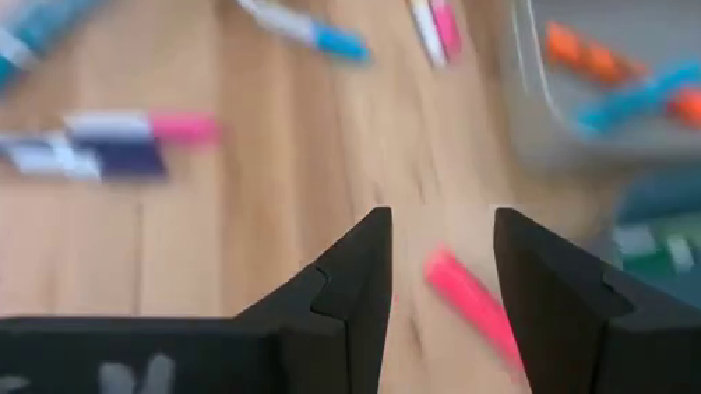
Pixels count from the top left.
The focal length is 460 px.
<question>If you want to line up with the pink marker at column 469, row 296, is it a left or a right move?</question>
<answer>Going by the photo, right.</answer>
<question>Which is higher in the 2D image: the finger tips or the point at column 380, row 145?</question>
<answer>In the 2D image, the point at column 380, row 145 appears higher than the finger tips.</answer>
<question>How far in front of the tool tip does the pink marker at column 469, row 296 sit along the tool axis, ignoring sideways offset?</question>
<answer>About 3.9 in along the axis.</answer>
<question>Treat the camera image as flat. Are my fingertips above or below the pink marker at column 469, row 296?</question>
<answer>In the camera image, the fingertips are above the pink marker at column 469, row 296.</answer>
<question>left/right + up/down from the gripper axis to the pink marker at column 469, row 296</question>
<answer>It's 1.0 in right and 4.1 in down in the gripper's frame.</answer>
